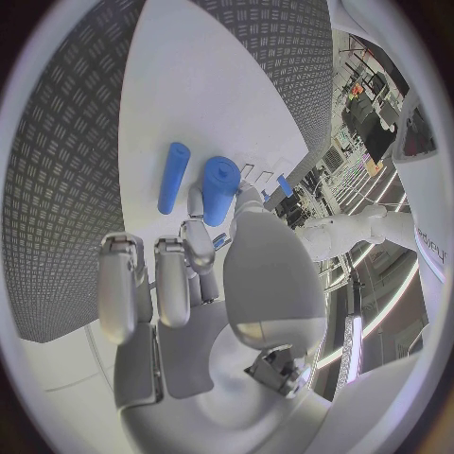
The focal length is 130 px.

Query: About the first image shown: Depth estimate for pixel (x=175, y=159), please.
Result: 7.7 centimeters.
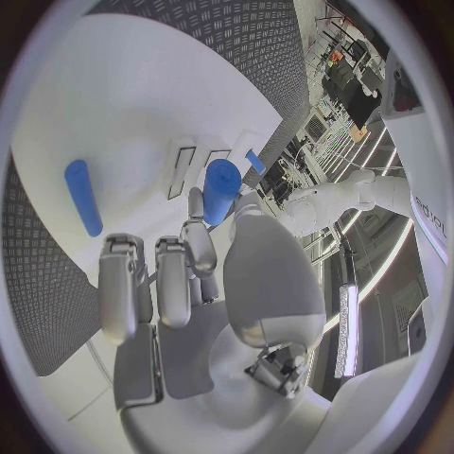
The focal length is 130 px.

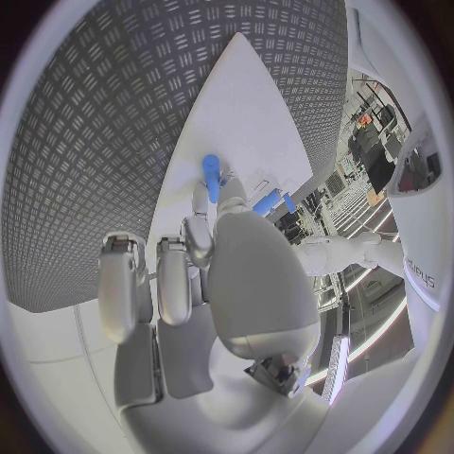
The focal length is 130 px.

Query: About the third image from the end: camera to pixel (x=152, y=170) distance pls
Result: 8.5 centimeters.
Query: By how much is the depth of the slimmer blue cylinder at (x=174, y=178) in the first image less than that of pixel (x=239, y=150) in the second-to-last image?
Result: 11.8 centimeters.
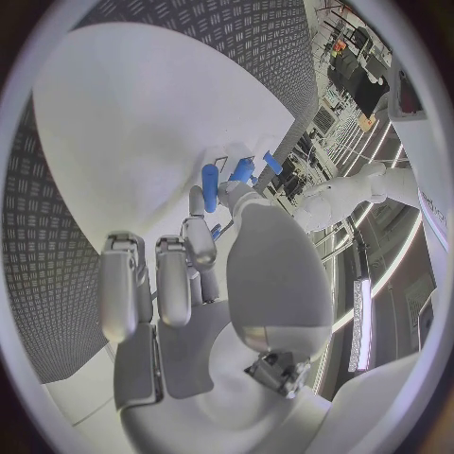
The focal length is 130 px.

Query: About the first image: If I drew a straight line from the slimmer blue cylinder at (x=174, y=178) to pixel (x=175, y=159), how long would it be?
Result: 1.3 centimeters.
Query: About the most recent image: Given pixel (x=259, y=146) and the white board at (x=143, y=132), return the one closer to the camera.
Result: The white board at (x=143, y=132).
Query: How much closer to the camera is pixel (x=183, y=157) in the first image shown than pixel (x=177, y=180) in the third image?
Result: 3.4 centimeters.
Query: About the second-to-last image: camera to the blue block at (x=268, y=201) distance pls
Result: 20.0 centimeters.
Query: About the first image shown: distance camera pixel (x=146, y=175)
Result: 8.5 centimeters.
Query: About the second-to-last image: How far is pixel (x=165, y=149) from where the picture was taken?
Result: 8.4 centimeters.
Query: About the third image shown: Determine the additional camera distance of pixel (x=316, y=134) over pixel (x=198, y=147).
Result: 5.5 centimeters.
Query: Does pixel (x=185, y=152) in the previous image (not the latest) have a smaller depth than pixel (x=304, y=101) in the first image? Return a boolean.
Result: True
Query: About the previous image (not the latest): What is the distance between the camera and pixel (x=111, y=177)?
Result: 7.3 centimeters.
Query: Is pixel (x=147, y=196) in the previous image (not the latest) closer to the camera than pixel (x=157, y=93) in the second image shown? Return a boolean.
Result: False
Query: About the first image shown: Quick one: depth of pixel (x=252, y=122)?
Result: 10.6 centimeters.
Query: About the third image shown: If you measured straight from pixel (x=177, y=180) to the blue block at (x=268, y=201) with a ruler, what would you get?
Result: 14.6 centimeters.
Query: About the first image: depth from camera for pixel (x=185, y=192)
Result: 12.8 centimeters.
